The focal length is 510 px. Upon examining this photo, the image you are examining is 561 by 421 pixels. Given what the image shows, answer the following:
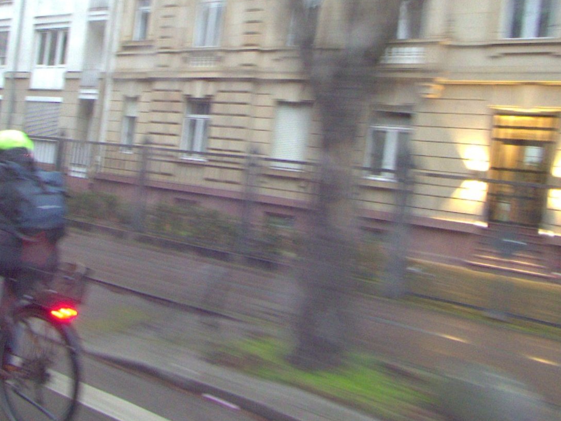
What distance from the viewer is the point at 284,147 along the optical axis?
51.8 ft

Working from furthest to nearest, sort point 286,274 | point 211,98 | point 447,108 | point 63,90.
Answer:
point 63,90
point 211,98
point 447,108
point 286,274

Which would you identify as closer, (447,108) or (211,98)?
(447,108)

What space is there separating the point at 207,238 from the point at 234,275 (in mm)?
3373

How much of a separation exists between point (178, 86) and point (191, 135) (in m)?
1.70

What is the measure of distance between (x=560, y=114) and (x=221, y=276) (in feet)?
36.0

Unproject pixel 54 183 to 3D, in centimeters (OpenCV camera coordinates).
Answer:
(-128, -15, 275)

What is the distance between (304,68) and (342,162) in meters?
0.83

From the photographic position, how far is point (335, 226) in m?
4.36

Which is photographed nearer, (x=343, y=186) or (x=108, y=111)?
(x=343, y=186)

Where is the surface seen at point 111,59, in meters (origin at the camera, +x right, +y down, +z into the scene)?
(-6.37, -5.48, 18.39)

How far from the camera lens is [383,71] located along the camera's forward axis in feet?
15.1

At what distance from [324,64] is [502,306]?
513 centimetres

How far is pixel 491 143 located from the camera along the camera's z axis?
49.6ft

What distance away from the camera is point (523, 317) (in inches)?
308

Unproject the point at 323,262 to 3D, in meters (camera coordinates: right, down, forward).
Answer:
(0.34, 0.42, 4.36)

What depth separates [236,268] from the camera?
9166mm

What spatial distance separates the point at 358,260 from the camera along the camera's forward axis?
4.45 m

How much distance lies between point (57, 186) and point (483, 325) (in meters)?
6.45

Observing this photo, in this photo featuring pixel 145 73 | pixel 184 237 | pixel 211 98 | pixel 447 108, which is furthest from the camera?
pixel 145 73

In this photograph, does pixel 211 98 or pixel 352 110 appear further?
pixel 211 98

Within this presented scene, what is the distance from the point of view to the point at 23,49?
797 inches

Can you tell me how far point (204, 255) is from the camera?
962 centimetres
